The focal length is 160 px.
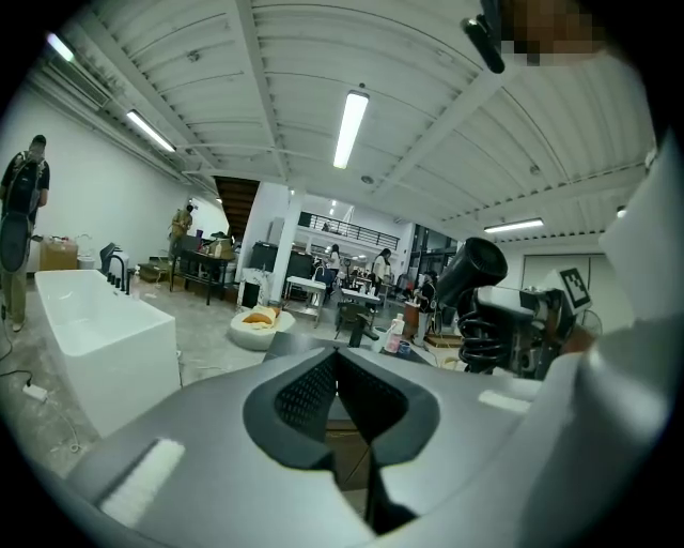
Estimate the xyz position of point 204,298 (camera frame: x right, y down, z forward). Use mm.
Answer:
(-2573, 549, 2570)

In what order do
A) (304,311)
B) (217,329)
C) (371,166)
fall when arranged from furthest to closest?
(304,311), (371,166), (217,329)

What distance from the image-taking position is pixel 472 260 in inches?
6.81

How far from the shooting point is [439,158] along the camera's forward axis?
1740 millimetres

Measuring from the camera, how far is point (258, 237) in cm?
349.7

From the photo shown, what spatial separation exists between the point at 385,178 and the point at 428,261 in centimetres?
408.3

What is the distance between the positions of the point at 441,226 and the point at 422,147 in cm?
262.5

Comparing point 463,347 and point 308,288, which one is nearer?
point 463,347

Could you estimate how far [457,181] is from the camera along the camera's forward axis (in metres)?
2.021

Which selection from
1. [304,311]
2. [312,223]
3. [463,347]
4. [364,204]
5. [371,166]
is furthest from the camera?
[312,223]

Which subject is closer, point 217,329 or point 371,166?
point 217,329

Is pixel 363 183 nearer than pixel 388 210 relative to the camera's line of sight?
Yes

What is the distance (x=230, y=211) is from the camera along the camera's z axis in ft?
12.861

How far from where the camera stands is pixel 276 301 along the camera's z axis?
2938mm

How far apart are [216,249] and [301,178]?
7.300 ft

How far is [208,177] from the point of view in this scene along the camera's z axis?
3.279 metres

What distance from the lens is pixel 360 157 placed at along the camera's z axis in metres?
2.215

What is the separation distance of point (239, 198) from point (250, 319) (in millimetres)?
3334

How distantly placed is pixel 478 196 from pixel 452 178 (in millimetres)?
662

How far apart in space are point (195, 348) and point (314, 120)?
3.016 metres

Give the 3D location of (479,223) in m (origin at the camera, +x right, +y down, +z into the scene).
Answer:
(2.866, -0.945, 2.590)

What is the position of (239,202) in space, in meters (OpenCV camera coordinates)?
(-2.619, -1.788, 3.745)

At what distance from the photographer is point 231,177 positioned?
2.905 meters
